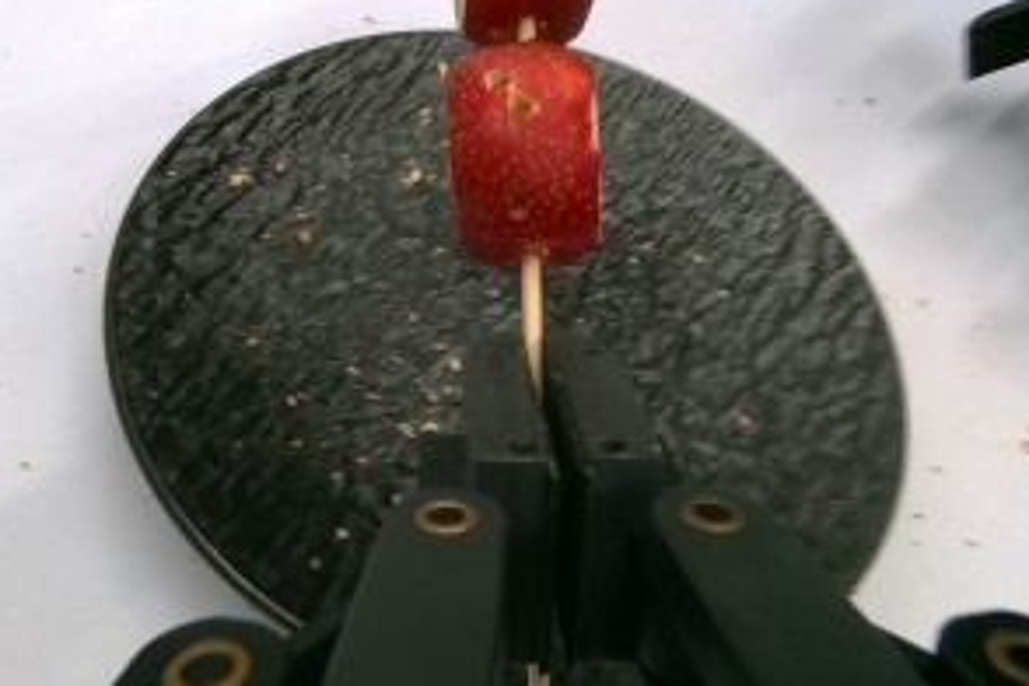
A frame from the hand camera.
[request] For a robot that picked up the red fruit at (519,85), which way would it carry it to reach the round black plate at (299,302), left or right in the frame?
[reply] left
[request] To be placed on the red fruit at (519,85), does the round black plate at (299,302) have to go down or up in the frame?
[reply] up
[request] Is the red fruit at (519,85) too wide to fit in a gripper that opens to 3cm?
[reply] no
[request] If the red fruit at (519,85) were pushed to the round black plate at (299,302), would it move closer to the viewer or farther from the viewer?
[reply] farther
